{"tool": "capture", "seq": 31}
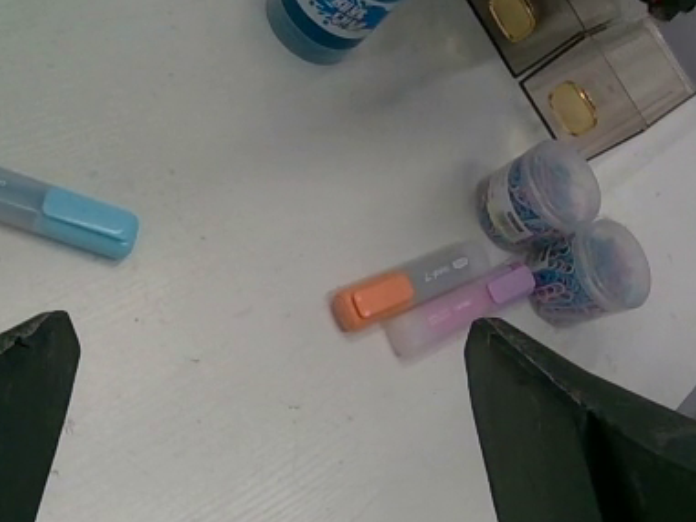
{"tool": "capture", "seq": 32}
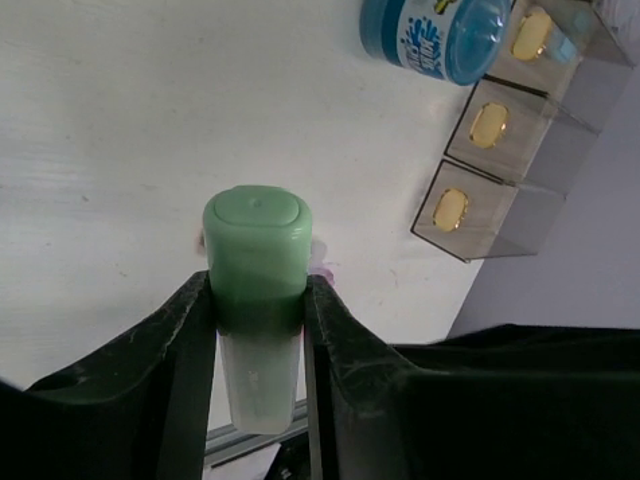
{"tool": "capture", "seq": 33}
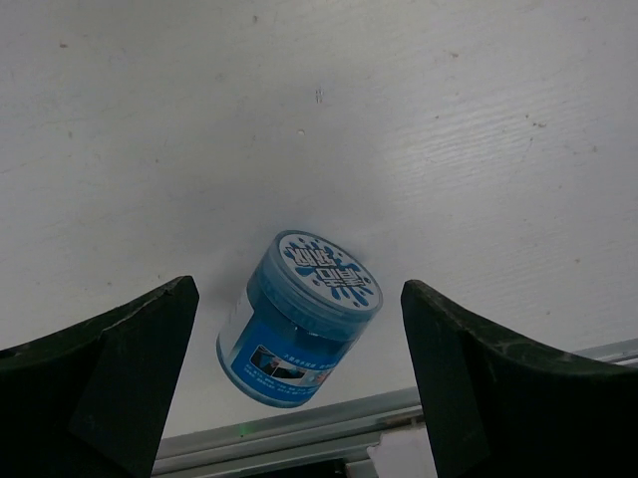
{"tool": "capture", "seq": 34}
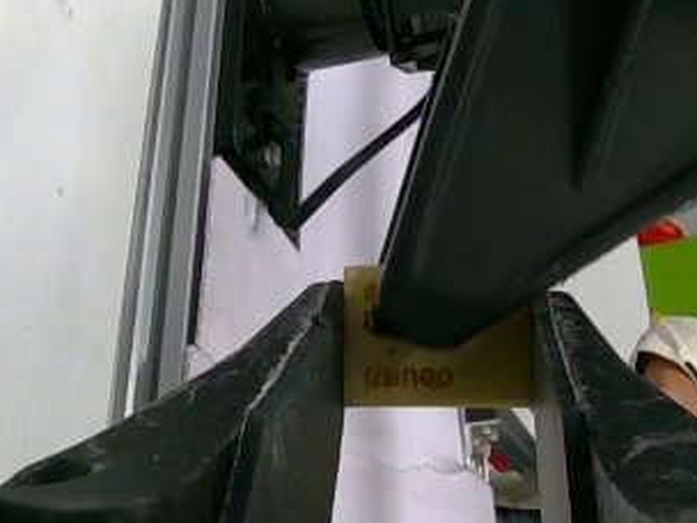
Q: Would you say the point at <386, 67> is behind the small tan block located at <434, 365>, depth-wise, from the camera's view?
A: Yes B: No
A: A
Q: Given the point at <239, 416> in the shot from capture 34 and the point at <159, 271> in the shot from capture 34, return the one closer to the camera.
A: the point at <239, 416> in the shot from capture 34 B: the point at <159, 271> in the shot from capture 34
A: A
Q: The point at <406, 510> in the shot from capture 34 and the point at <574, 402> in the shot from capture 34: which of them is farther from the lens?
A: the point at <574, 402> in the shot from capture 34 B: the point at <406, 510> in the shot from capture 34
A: B
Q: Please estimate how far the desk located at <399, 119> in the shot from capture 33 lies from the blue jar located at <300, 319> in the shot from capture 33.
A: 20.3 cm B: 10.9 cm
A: B
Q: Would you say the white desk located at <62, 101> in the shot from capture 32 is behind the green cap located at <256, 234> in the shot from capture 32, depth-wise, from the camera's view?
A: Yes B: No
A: A
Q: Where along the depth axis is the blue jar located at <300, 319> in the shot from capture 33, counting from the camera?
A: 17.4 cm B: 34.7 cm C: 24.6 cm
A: A
